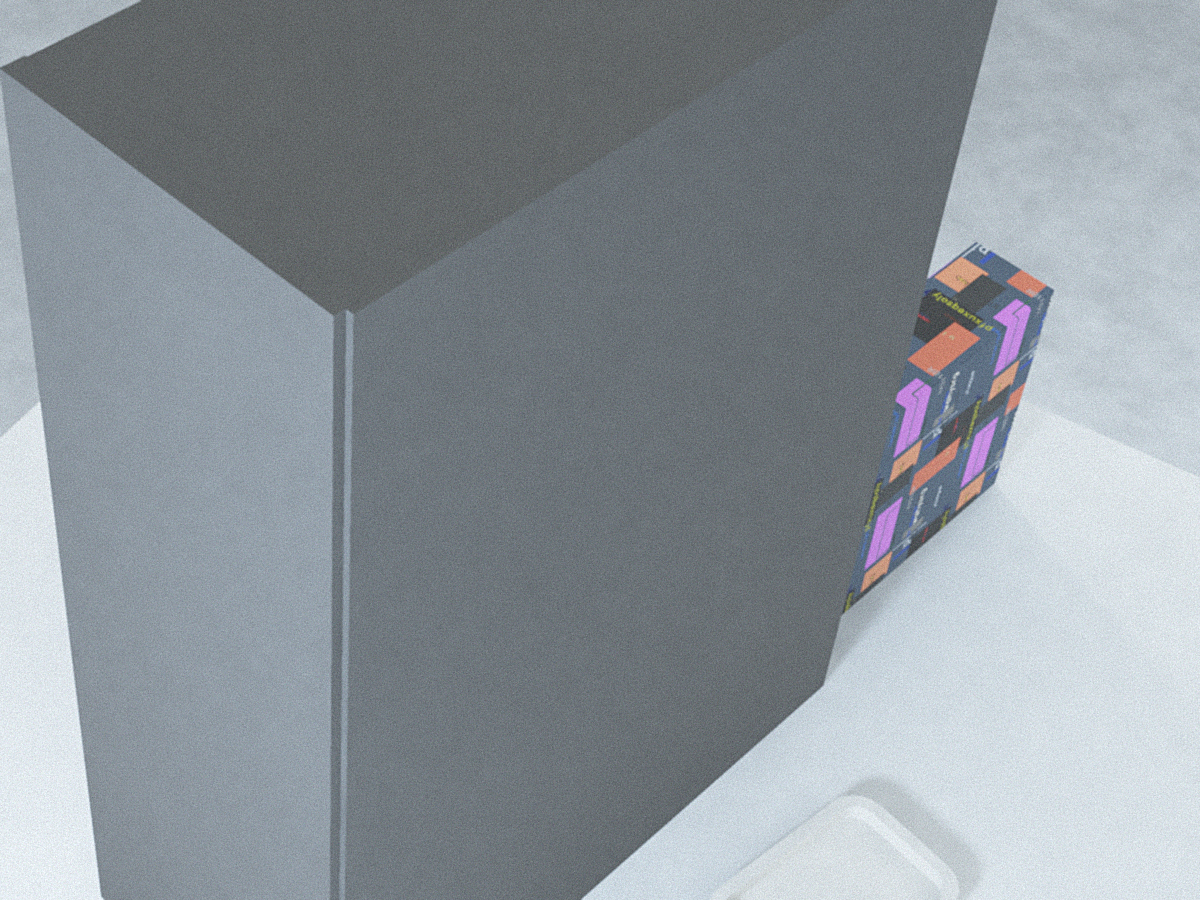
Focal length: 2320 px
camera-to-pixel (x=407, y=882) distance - 4 ft
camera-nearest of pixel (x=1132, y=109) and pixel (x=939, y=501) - Pixel (x=939, y=501)
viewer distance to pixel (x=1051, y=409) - 8 ft
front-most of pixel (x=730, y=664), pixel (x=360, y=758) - Pixel (x=360, y=758)
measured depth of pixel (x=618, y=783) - 4 ft
